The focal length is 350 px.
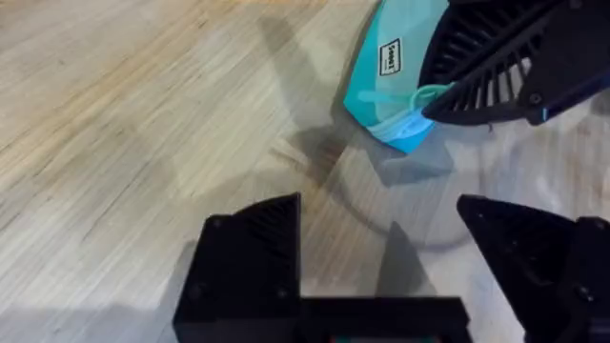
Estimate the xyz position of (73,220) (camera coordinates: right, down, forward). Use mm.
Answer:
(-121, 24, 184)

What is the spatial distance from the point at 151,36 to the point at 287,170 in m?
0.136

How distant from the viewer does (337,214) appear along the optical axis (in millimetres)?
247

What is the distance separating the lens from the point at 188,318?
4.70 inches

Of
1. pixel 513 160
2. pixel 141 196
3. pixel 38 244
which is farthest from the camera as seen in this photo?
pixel 513 160

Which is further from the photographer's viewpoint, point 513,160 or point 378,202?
point 513,160

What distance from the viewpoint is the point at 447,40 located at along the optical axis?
0.685 ft

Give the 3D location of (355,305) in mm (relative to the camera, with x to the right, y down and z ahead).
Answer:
(16, 40, 106)

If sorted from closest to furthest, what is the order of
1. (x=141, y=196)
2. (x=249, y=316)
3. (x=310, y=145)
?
(x=249, y=316) → (x=141, y=196) → (x=310, y=145)

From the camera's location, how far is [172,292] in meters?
0.188

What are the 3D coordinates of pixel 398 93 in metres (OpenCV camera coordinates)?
(0.070, -0.059, 0.250)

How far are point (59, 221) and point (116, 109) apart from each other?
2.97 inches

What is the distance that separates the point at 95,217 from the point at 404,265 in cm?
20.1

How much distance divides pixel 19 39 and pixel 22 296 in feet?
0.501

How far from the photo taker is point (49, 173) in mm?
188

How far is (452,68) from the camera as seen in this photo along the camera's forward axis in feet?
0.699

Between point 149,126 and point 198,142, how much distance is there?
0.032m

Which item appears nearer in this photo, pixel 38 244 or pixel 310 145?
pixel 38 244

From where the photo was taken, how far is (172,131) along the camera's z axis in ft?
0.738

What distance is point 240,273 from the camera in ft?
0.438

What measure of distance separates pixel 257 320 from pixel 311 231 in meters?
0.126

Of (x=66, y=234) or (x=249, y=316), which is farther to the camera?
(x=66, y=234)

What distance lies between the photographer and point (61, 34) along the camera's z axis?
0.728ft
